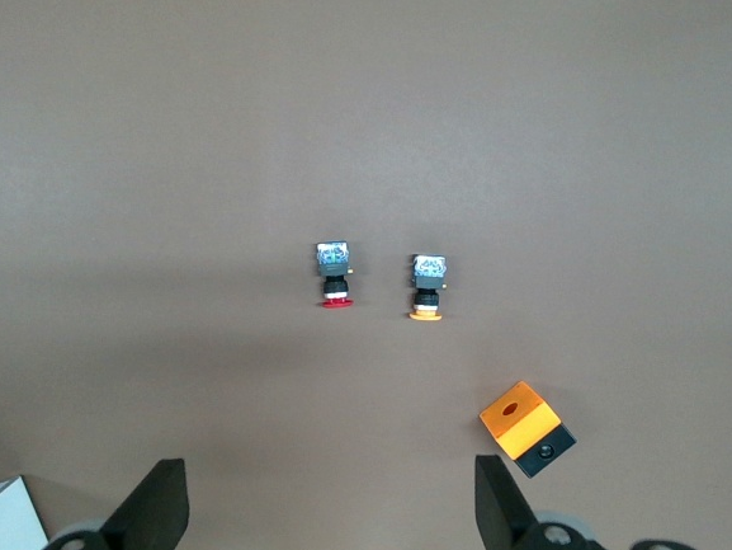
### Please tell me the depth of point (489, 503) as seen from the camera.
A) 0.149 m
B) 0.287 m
A)

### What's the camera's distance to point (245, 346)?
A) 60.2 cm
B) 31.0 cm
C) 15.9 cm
A)

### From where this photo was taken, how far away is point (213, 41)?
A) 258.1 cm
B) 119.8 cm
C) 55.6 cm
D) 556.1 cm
C)

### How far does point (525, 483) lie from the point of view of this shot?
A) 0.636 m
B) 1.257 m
A)

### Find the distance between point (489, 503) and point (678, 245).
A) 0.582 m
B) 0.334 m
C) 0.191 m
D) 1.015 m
A)

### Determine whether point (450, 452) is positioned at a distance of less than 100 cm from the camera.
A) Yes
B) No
A)

